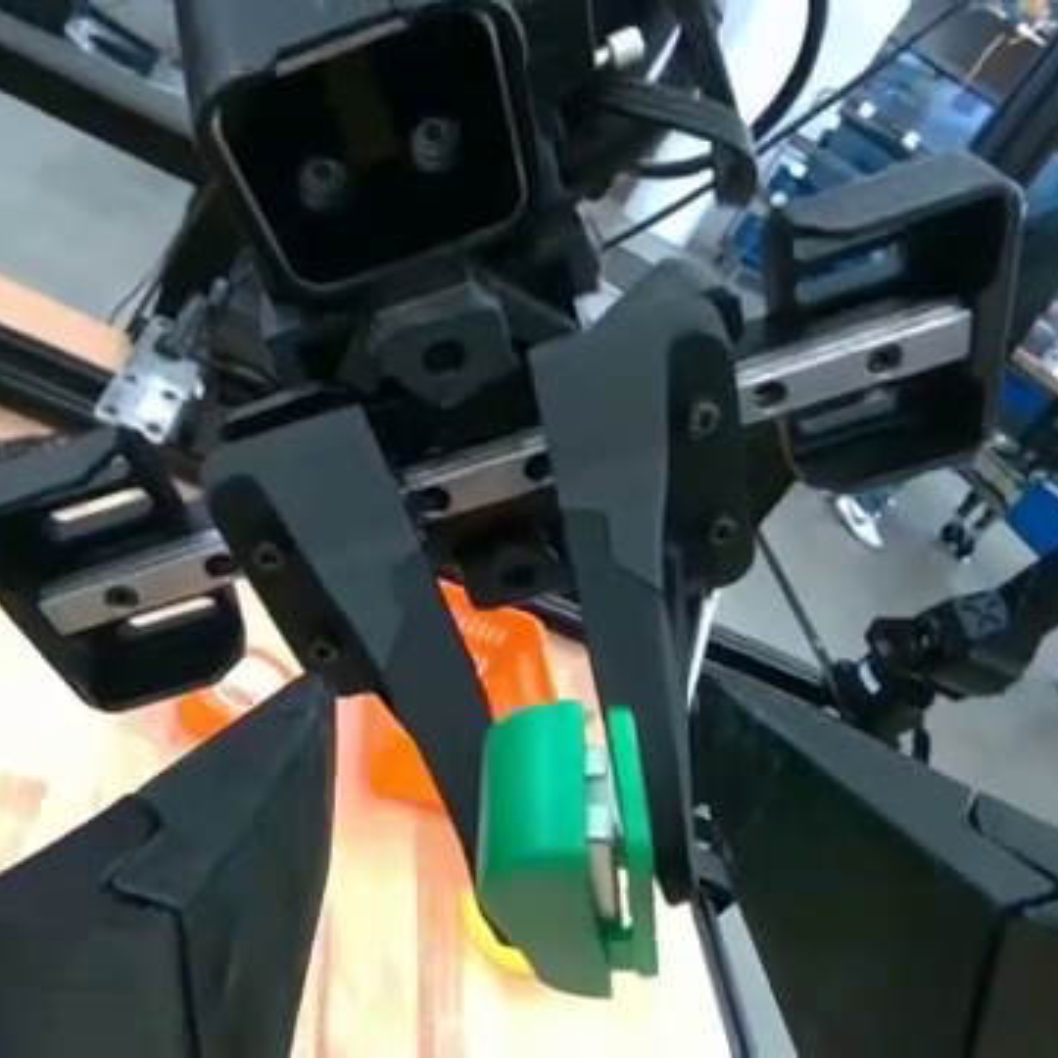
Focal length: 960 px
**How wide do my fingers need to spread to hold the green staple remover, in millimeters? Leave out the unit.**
16

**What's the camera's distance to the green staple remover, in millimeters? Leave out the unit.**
87

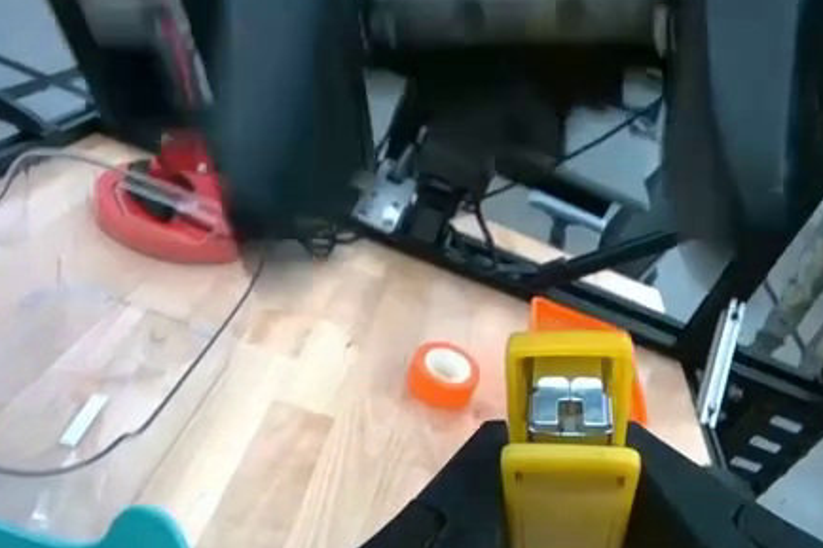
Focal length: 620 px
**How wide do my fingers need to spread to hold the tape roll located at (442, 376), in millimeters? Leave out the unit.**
59

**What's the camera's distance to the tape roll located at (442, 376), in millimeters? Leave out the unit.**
527

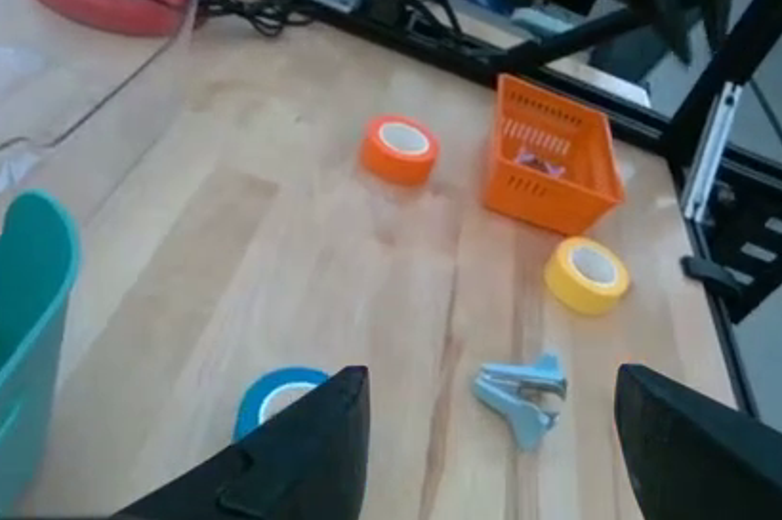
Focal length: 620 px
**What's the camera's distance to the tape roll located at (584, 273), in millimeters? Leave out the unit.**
462

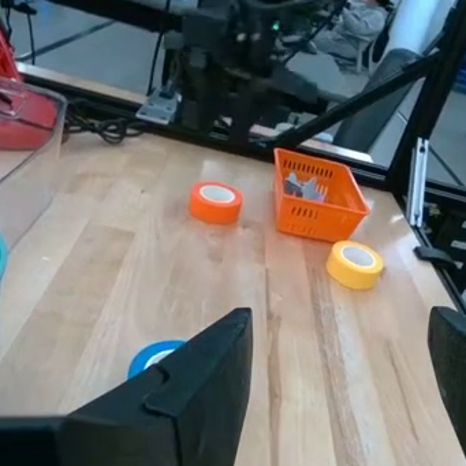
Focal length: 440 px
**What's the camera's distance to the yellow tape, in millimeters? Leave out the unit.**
482

